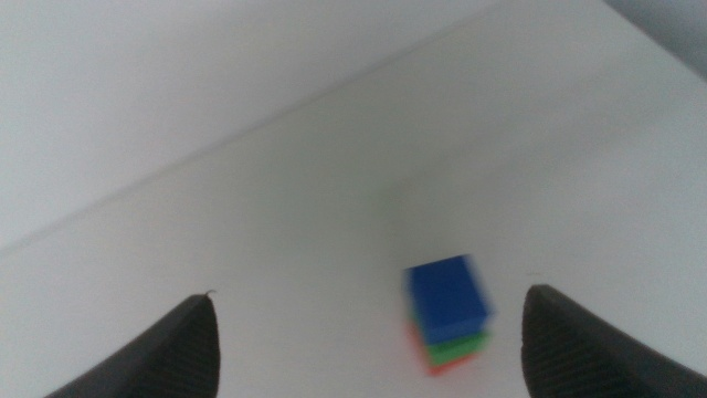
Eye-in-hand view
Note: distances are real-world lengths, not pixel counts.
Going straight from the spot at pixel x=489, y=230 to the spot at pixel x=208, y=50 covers 36 cm.
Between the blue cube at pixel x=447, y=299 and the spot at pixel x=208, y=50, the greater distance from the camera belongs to the spot at pixel x=208, y=50.
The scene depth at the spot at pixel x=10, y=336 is 54 cm.
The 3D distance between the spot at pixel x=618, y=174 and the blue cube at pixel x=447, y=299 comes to 34 cm.
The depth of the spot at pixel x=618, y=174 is 59 cm.
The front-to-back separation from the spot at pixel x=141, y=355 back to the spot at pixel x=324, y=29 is 49 cm.
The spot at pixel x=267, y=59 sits 57 cm from the camera.
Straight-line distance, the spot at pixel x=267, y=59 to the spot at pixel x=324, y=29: 7 cm.
